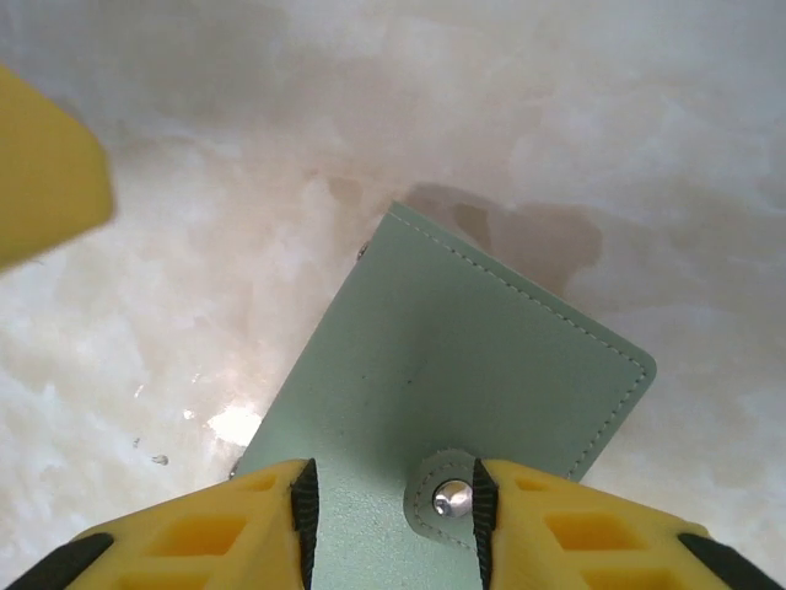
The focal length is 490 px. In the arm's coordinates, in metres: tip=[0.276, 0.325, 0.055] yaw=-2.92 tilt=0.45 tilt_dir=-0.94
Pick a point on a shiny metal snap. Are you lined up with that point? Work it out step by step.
Shiny metal snap: at (452, 497)
Spot straight below the gripper: (411, 448)
Error right in the picture: about 0.010 m
Error up in the picture: about -0.009 m
Picture right, in the arm's axes = (cos(yaw), sin(yaw)) = (cos(-2.92), sin(-2.92)) = (-0.976, -0.220)
Picture up, in the arm's axes = (-sin(yaw), cos(yaw)) = (0.220, -0.976)
Move = error right * picture right + error up * picture up = 0.010 * (-0.976, -0.220) + (-0.009) * (0.220, -0.976) = (-0.012, 0.007) m
Target = tip + move = (0.276, 0.325) + (-0.012, 0.007) = (0.264, 0.332) m
Length of the move = sqrt((-0.012)^2 + 0.007^2) = 0.014 m
Lined up (within 0.02 m)? 0.014 < 0.02, so yes
